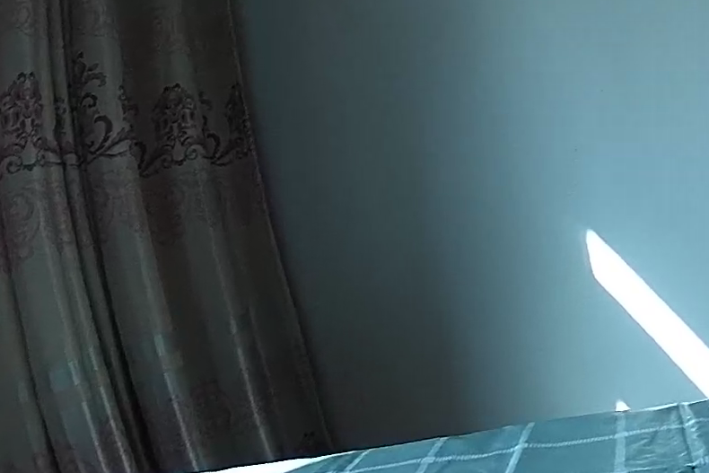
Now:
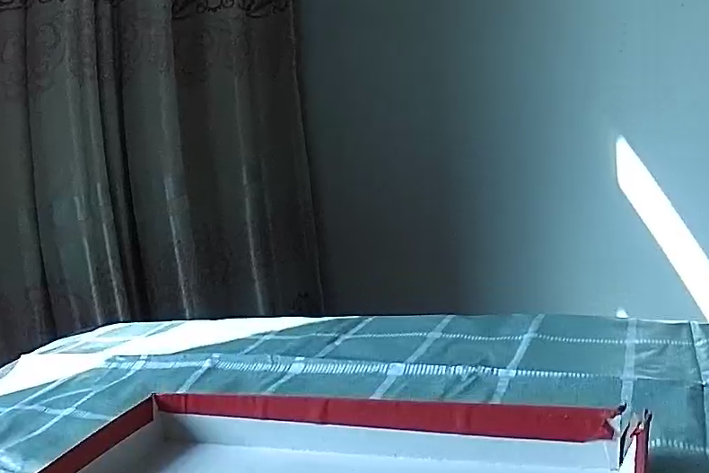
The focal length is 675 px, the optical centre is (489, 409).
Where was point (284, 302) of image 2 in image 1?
[291, 445]
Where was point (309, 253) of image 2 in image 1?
[307, 392]
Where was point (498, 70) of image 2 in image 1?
[461, 185]
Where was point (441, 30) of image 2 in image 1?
[400, 153]
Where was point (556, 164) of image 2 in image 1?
[532, 269]
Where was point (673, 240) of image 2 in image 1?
[658, 323]
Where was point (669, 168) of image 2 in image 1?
[641, 252]
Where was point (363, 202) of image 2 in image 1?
[353, 335]
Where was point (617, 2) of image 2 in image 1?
[563, 96]
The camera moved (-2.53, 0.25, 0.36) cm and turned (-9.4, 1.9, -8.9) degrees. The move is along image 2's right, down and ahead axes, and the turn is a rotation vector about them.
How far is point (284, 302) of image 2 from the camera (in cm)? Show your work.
Match in image 1: (291, 445)
Lens distortion: too large to triangulate
Estimated depth ≈ 138.0 cm
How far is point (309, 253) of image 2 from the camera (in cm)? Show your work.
Match in image 1: (307, 392)
Lens distortion: too large to triangulate
Estimated depth ≈ 138.4 cm
